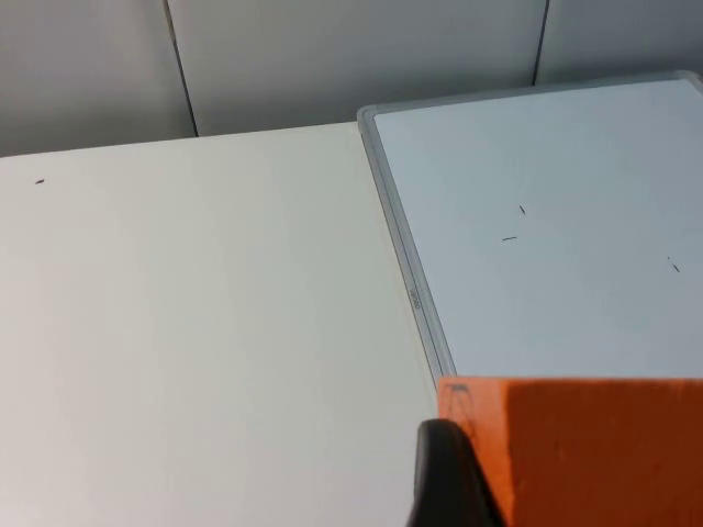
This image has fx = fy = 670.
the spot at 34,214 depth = 661 mm
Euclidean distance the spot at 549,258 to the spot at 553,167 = 132 mm
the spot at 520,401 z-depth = 98 mm
